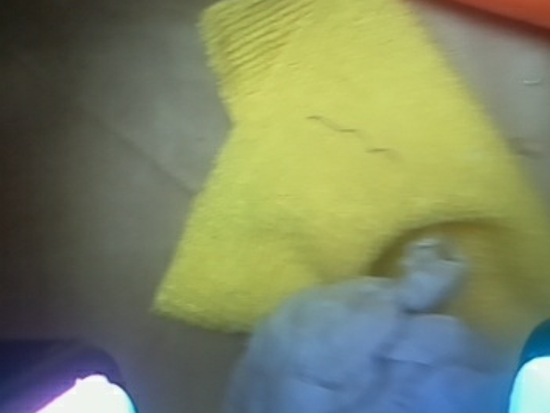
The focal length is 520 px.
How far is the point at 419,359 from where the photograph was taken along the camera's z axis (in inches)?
3.15

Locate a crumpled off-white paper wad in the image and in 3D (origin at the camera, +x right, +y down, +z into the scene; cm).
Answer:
(366,409), at (1.4, 3.2, 8.1)

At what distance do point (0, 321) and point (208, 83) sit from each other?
0.088 m

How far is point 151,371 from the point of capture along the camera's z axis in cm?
13.5

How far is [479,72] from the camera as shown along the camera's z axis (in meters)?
0.130

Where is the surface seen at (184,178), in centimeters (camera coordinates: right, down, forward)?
(-2.4, -0.7, 13.8)

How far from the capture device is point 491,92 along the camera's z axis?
0.130 metres

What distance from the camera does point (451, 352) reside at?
0.265ft

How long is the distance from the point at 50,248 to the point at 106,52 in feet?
0.183

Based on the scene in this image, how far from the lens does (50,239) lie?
0.468 feet

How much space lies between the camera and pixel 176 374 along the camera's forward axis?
0.134 meters

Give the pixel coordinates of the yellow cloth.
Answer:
(351, 167)

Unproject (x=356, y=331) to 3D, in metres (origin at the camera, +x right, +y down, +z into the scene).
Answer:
(0.013, 0.020, 0.084)

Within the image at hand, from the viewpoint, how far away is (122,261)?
0.139 m

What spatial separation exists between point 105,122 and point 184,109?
0.022m
